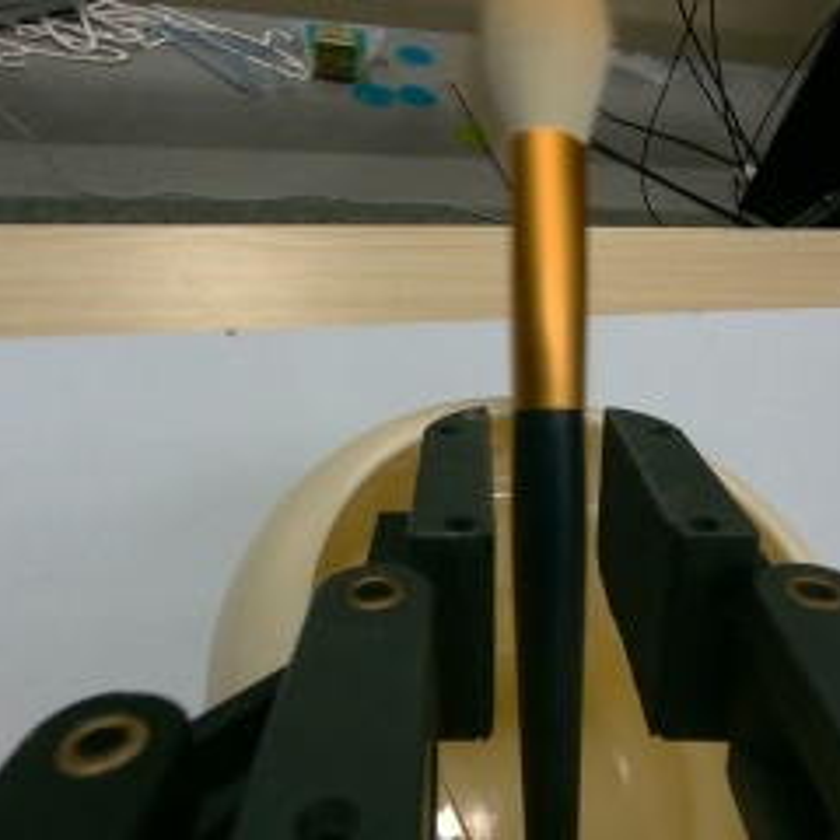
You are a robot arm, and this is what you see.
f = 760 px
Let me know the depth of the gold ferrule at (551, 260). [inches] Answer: Its depth is about 3.4 in.
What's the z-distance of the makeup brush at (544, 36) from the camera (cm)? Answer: It's 8.7 cm away.
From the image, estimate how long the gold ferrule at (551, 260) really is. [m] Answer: Roughly 0.032 m.
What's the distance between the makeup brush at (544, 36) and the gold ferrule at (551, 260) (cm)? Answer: It's about 2.6 cm.
